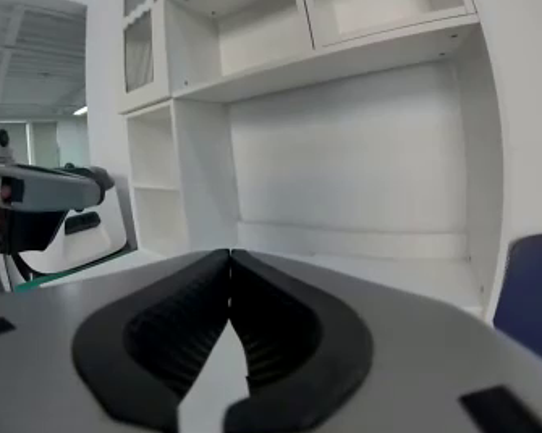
Please report the distance between the lens and the spot at pixel x=52, y=193.
161 millimeters
Please tell me the depth of the spot at pixel x=76, y=5 as seen from the camera.
1035 millimeters
Work out how far the spot at pixel x=209, y=36 is from the camera's viewpoint.
651 millimeters
Is the spot at pixel x=405, y=235 out past 320 millimeters from the camera? True or false?
true
Calculate the distance from the spot at pixel x=52, y=193 to the spot at pixel x=193, y=138.
546 millimeters
